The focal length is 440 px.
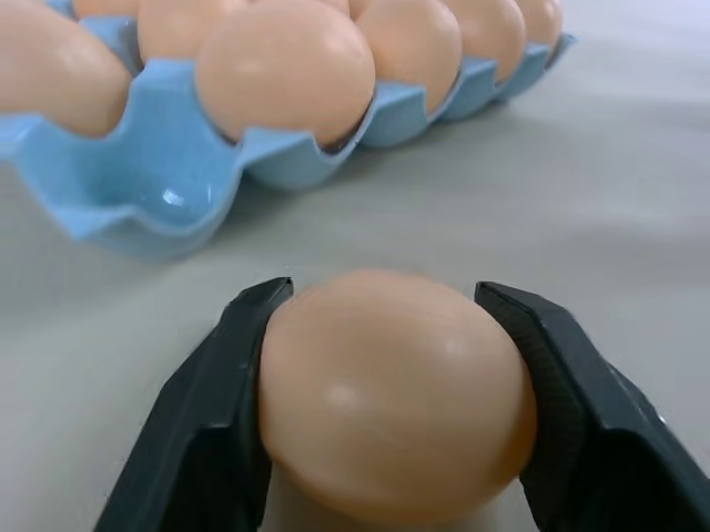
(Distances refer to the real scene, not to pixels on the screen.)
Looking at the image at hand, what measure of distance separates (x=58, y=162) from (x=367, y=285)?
3.72 inches

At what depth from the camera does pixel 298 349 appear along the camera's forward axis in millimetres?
68

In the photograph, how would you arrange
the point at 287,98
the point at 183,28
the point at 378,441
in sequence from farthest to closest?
the point at 183,28
the point at 287,98
the point at 378,441

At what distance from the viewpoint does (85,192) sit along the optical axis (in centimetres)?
11.8

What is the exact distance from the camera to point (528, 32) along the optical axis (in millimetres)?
194

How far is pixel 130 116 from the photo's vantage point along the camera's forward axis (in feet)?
0.414

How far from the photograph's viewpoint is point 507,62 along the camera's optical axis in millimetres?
174

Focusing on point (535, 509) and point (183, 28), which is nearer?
point (535, 509)

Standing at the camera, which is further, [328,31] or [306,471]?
[328,31]

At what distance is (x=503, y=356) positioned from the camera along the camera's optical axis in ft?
0.228

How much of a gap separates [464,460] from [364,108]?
0.335 ft

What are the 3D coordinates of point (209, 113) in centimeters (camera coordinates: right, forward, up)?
(-4.2, 12.5, 4.4)

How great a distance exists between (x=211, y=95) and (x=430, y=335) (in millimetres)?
94

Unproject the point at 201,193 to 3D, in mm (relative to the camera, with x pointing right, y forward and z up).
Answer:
(-45, 130, 22)

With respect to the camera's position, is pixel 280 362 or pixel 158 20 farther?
pixel 158 20

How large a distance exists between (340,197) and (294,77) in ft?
0.143

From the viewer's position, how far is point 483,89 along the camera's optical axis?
0.178 metres

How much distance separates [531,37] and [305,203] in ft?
0.447

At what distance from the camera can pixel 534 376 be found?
72 millimetres

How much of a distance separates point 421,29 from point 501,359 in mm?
119

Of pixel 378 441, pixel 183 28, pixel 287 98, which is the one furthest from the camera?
pixel 183 28

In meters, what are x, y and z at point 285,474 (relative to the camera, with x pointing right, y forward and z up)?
(-0.011, 0.067, -0.032)

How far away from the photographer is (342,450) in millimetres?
61
